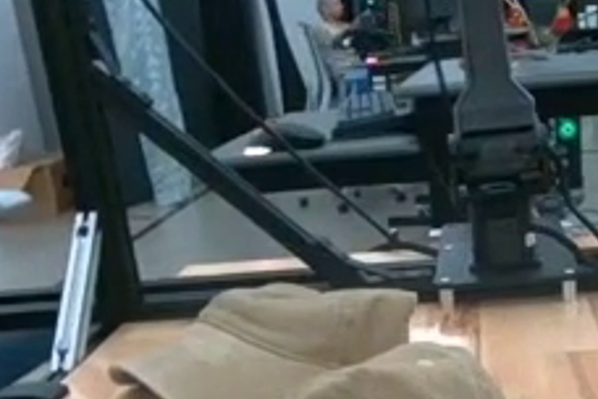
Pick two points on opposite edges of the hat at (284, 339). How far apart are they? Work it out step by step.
Real size ≈ 20.5 cm
Endpoints: (115, 366), (408, 320)
Apparent size = sqrt((408 - 115)^2 + (366 - 320)^2) = 297 px
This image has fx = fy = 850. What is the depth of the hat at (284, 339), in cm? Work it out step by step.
Distance from the camera = focal length * real size / apparent size = 850 * 20.5 / 297 = 58.7 cm
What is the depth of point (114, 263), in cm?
78.3
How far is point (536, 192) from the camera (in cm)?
75.1
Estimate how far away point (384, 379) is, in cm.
45.4
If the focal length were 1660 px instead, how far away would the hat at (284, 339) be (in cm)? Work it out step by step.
Distance from the camera = focal length * real size / apparent size = 1660 * 20.5 / 297 = 114.6 cm
